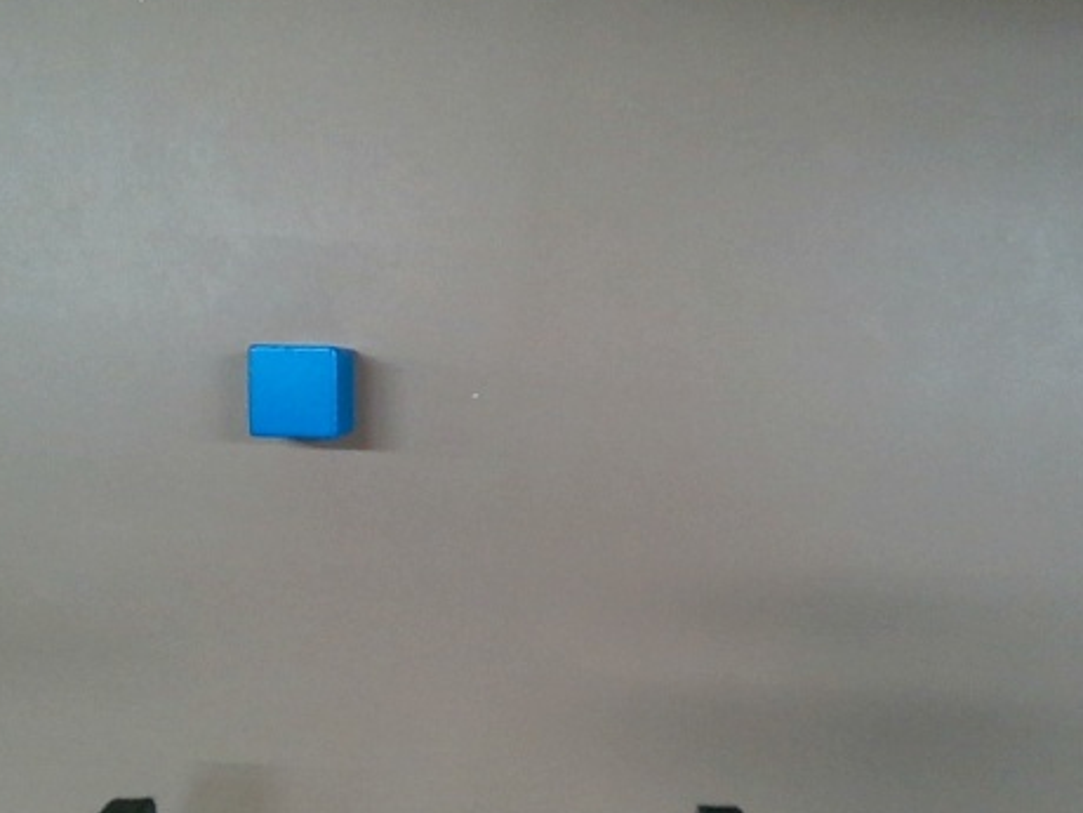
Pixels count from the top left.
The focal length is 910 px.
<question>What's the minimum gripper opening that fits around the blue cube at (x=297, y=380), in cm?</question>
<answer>5.7 cm.</answer>
